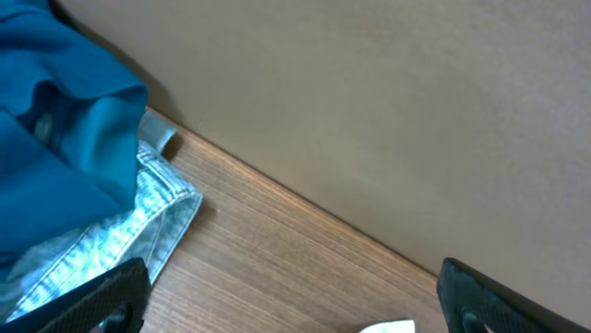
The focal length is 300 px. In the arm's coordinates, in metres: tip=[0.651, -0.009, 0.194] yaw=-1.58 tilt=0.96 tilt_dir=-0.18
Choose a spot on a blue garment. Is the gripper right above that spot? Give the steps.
Blue garment: at (68, 86)
Where the gripper would land: (241, 305)
Gap right in the image ≈ -0.148 m
Gap up in the image ≈ 0.140 m
Image right, in the arm's axes = (cos(yaw), sin(yaw)) = (cos(-1.58), sin(-1.58)) = (-0.009, -1.000)
Image up, in the arm's axes = (-sin(yaw), cos(yaw)) = (1.000, -0.009)
Move = gap right × image right + gap up × image up = -0.148 × (-0.009, -1.000) + 0.140 × (1.000, -0.009) = (0.141, 0.147) m
Target = tip + move = (0.651, -0.009) + (0.141, 0.147) = (0.792, 0.138) m
Distance to move = √(0.141² + 0.147²) = 0.204 m
Lined up (within 0.02 m)? 0.204 ≥ 0.02, so no
